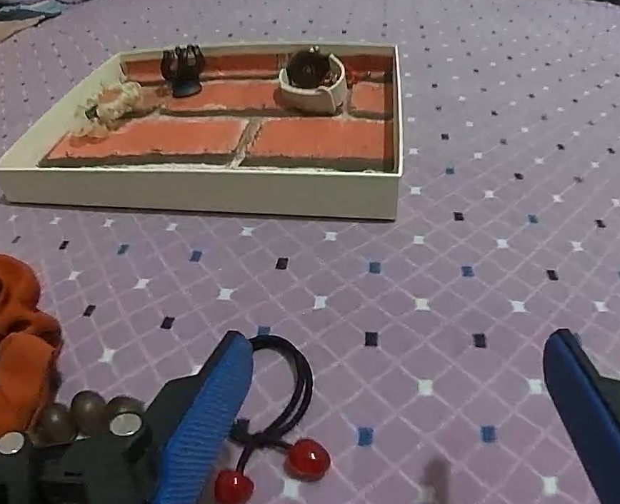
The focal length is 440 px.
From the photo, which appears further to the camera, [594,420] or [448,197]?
[448,197]

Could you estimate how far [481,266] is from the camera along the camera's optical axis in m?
0.243

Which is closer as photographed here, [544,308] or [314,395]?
[314,395]

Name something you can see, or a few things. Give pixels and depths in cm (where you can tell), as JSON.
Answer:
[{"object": "ring-shaped holder", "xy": [310, 82]}, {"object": "brick-patterned tray", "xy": [200, 192], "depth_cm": 28.0}]

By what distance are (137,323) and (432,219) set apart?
190mm

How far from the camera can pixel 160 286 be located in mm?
247

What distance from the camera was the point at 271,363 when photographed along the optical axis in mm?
207

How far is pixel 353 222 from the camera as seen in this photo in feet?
0.915

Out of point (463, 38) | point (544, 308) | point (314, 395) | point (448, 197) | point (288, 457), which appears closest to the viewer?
point (288, 457)

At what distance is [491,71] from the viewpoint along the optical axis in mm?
448

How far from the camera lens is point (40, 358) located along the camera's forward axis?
0.178 metres

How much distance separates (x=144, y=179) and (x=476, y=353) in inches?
8.99

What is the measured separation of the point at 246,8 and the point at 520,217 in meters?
0.623

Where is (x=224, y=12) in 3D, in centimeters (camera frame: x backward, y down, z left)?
(-66.9, -40.2, 16.2)

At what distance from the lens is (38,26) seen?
82.4 cm

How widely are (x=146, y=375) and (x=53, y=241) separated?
146 mm

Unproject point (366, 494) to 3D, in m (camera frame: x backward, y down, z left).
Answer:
(-0.158, 0.098, -0.019)

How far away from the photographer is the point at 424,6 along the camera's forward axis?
0.661 meters
